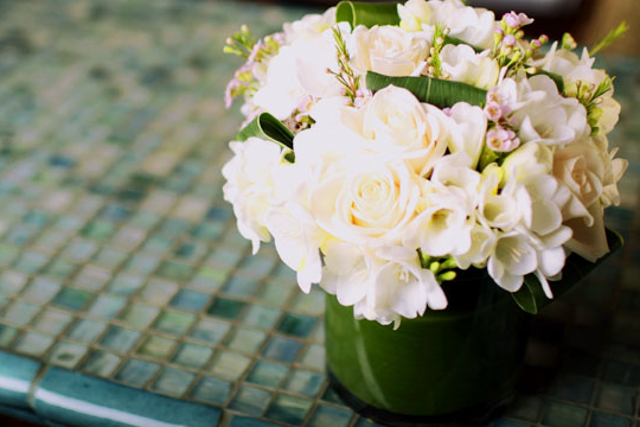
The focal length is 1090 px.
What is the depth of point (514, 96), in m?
0.54
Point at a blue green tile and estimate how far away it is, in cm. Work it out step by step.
Pixel: (573, 388)
Opposite edges: (551, 387), (592, 390)
Size in pixels = √((592 - 551)² + (390 - 387)²) = 41 px
True size ≈ 2.5 cm
Depth = focal length · true size / size in pixels = 1090 · 2.5 / 41 = 66.5 cm
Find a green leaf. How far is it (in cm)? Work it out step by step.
Pixel: (430, 89)
Opposite edges: (366, 78), (486, 99)
Size in pixels = √((486 - 366)² + (99 - 78)²) = 122 px
True size ≈ 6.2 cm
Depth = focal length · true size / size in pixels = 1090 · 6.2 / 122 = 55.4 cm
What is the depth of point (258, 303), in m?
0.76
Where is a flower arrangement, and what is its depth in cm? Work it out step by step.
Pixel: (422, 150)
Opposite edges: (234, 142), (625, 164)
Size in pixels = √((625 - 234)² + (164 - 142)²) = 392 px
True size ≈ 19.8 cm
Depth = focal length · true size / size in pixels = 1090 · 19.8 / 392 = 55.1 cm
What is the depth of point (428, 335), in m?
0.60
